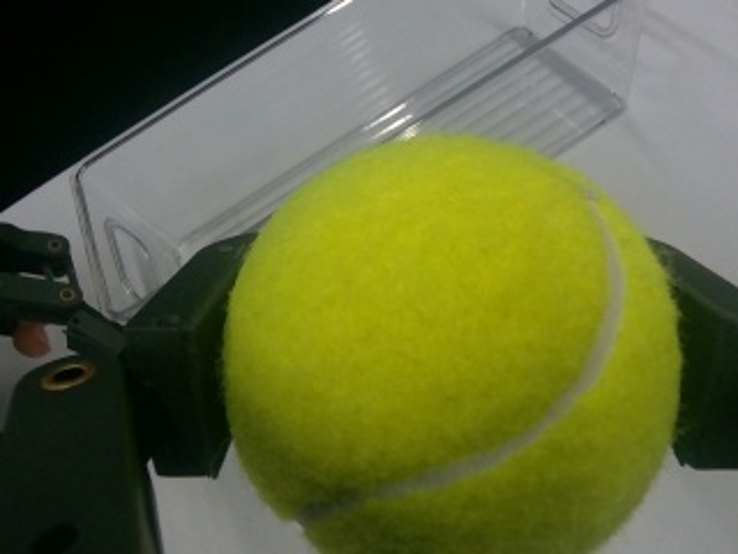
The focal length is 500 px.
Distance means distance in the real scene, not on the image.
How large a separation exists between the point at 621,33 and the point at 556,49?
40 millimetres

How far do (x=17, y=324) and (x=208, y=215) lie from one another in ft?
0.400

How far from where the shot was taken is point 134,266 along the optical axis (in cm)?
24.1

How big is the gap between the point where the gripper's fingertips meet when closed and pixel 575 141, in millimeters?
186

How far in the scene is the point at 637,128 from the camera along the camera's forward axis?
24.7 cm

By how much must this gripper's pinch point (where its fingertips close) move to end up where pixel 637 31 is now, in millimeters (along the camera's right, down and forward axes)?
(105, -117, 105)

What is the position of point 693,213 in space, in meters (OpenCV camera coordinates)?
(0.146, -0.029, 0.218)

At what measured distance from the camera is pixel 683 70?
0.839ft

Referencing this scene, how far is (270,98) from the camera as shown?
27.0cm

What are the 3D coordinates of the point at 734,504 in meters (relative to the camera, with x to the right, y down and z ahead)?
(0.126, 0.079, 0.165)

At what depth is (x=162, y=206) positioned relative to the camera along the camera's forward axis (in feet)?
0.935

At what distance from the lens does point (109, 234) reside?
23.7cm

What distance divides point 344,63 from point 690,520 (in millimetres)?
262

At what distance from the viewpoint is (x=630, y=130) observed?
0.248 metres

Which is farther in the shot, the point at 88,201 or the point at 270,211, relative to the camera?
the point at 270,211

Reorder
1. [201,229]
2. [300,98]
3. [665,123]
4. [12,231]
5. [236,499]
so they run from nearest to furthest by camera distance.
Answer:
[12,231]
[236,499]
[665,123]
[300,98]
[201,229]

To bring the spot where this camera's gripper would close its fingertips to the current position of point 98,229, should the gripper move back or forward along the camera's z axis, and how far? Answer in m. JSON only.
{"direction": "forward", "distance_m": 0.117}

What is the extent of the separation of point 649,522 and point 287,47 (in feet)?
0.842

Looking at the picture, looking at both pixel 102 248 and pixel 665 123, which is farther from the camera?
pixel 665 123

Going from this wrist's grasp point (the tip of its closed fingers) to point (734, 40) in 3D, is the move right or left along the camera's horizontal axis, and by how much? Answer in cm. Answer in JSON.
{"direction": "right", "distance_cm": 18.0}

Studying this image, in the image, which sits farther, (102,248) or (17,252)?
(102,248)

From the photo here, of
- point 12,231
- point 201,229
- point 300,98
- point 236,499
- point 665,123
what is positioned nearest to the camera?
point 12,231

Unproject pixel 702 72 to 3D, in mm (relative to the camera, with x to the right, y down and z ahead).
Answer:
(175, -107, 252)

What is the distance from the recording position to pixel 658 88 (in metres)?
0.255

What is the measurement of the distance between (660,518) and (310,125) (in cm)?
25.8

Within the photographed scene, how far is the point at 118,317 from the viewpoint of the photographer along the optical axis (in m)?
0.205
